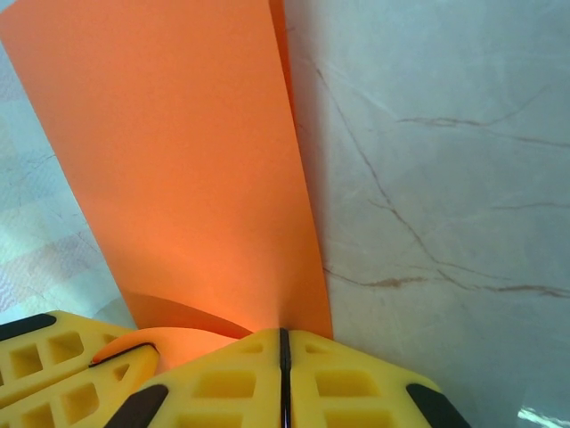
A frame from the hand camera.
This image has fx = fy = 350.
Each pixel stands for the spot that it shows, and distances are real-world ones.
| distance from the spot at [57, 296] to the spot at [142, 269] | 0.125 m |
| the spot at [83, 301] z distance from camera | 0.185 m |
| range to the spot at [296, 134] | 0.066 m |
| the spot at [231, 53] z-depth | 0.067 m |
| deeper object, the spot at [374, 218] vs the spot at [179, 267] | the spot at [179, 267] |
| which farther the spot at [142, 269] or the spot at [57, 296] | the spot at [57, 296] |
